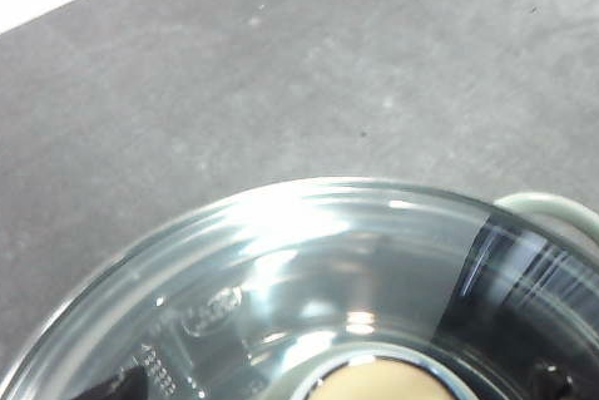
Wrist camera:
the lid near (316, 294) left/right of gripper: Left.
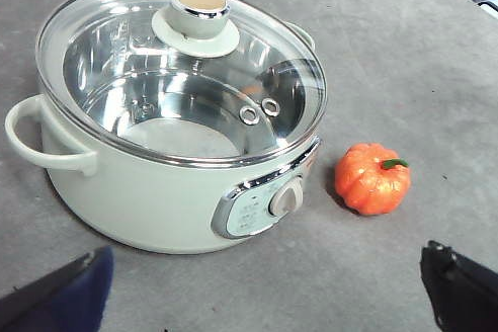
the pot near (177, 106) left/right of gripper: Left.
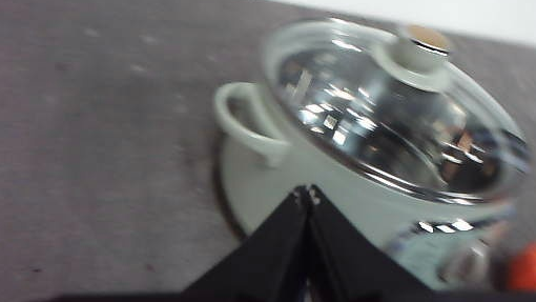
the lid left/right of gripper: Right.
